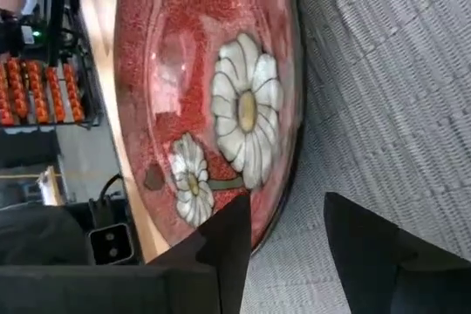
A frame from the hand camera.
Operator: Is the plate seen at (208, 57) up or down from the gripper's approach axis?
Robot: Up.
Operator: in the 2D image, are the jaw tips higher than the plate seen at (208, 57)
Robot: No.
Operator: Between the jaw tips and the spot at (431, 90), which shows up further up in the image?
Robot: The spot at (431, 90).
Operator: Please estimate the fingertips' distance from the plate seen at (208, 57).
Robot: 108 mm.
